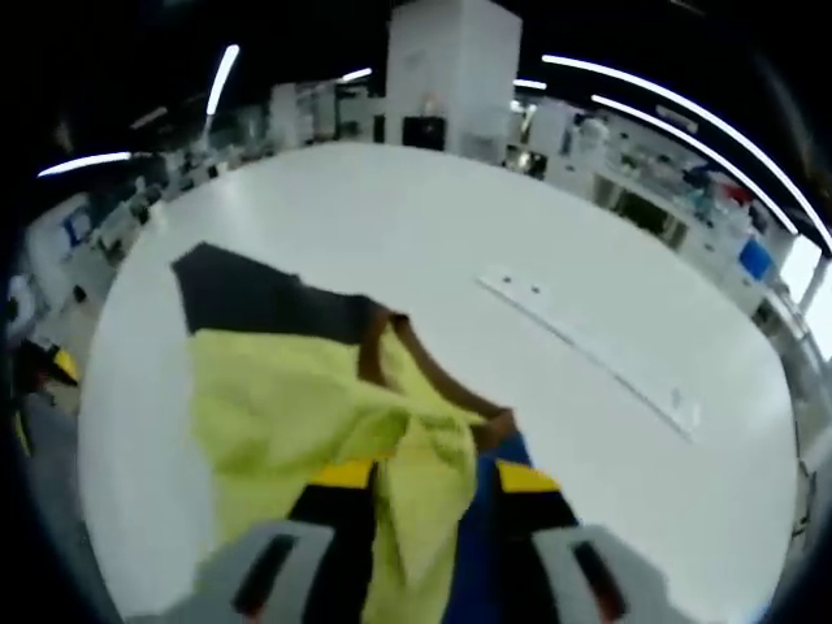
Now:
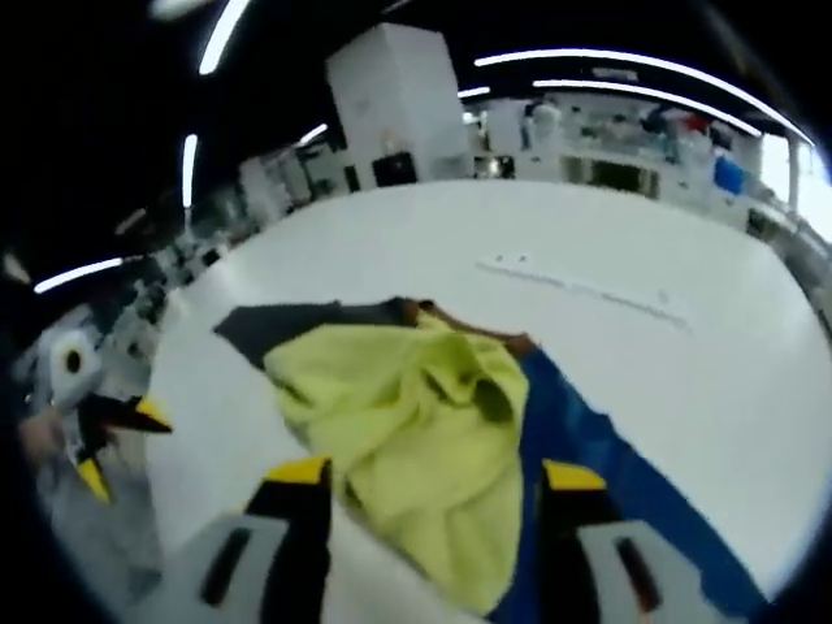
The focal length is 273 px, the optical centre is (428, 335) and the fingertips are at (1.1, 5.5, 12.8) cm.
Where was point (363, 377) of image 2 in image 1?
[284, 427]
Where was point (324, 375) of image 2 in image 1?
[238, 406]
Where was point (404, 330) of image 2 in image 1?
[350, 378]
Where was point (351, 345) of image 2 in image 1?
[277, 378]
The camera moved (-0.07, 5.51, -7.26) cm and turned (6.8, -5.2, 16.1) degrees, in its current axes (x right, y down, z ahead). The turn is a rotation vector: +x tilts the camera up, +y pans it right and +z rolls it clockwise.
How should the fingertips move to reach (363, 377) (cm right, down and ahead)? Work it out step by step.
Match in image 1: (284, 427)
Lens distortion: too large to triangulate
Depth ≈ 20.9 cm
Right of the camera = (x − centre x) × depth / focal length = (363 − 428) × 20.9 / 273 = -5.0 cm
Down from the camera = (y − centre y) × depth / focal length = (377 − 335) × 20.9 / 273 = 3.2 cm
Offset = (right, down, depth) − fingertips = (-5.0, 3.2, 20.9) − (1.1, 5.5, 12.8) = (-6.1, -2.3, 8.1) cm
Is that point where the fingertips would close? no
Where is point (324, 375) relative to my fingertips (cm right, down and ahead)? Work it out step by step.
Match in image 1: (238, 406)
Lens distortion: too large to triangulate
Depth ≈ 20.9 cm
Right of the camera ≈ -8.4 cm
Down from the camera ≈ 3.2 cm
Offset = (right, down, depth) − fingertips = (-8.4, 3.2, 20.9) − (1.1, 5.5, 12.8) = (-9.5, -2.3, 8.1) cm
Is that point where the fingertips would close? no
